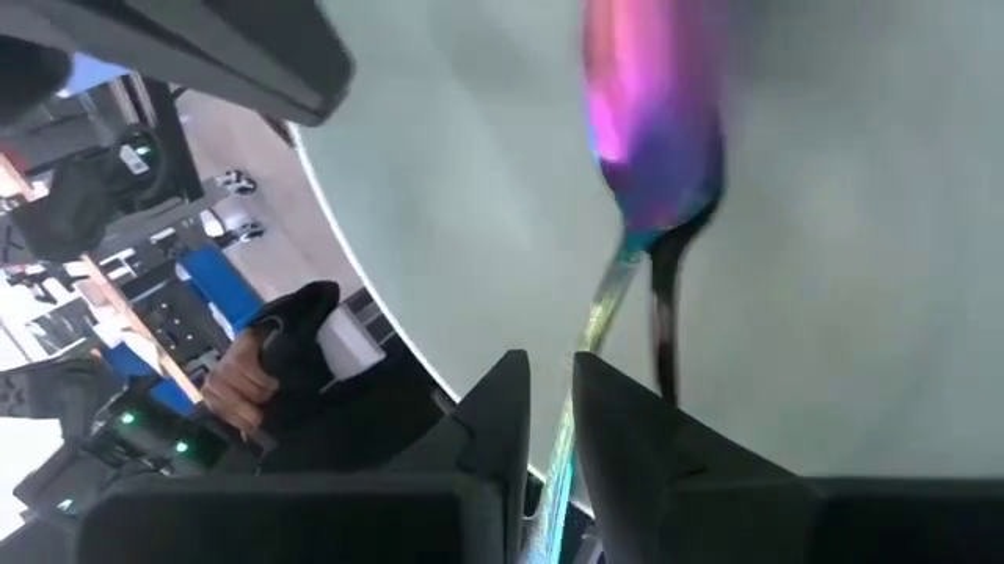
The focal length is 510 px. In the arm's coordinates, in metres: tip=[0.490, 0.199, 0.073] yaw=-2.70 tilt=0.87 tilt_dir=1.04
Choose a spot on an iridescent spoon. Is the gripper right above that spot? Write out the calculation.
Iridescent spoon: pixel (650, 46)
Where the gripper would land: (624, 305)
Error right in the image ≈ -0.010 m (measured in the arm's xy plane; from this camera angle, the point appears right of the landing spot)
Error up in the image ≈ 0.057 m
Image right, in the arm's axes = (cos(yaw), sin(yaw)) = (cos(-2.70), sin(-2.70)) = (-0.904, -0.427)
Image up, in the arm's axes = (-sin(yaw), cos(yaw)) = (0.427, -0.904)
Move = error right × image right + error up × image up = -0.010 × (-0.904, -0.427) + 0.057 × (0.427, -0.904) = (0.033, -0.047) m
Goal = tip + move = (0.490, 0.199) + (0.033, -0.047) = (0.523, 0.152) m
Length of the move = √(0.033² + (-0.047)²) = 0.057 m
Lined up (within 0.02 m)? 0.057 ≥ 0.02, so no
